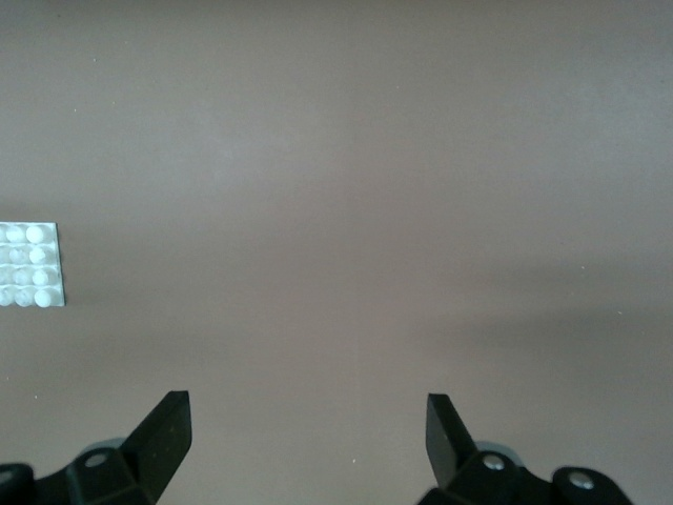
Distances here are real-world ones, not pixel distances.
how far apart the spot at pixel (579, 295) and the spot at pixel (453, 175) approx 0.229 m
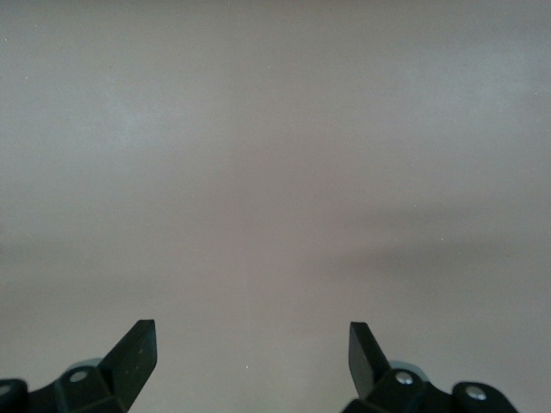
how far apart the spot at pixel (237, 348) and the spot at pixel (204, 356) approx 0.063 m
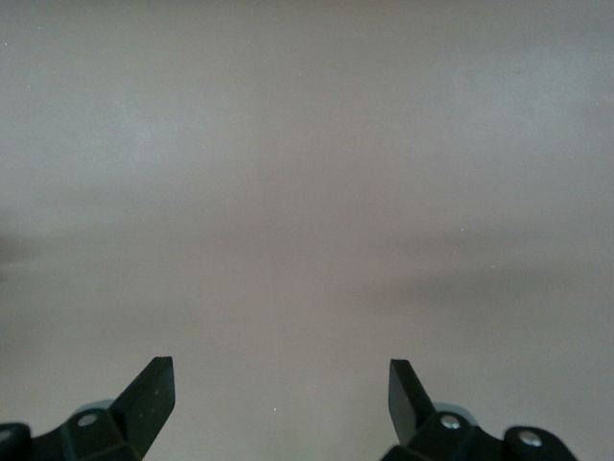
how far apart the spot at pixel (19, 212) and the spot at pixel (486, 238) approx 0.717 m
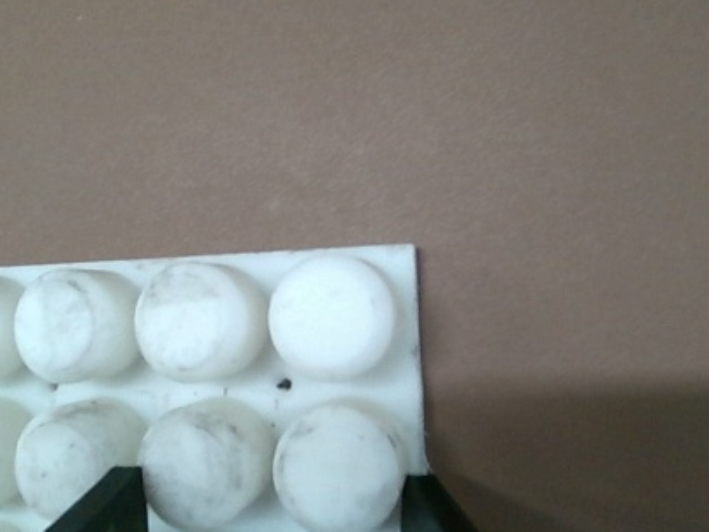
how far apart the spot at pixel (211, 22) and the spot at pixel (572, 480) approx 0.141 m
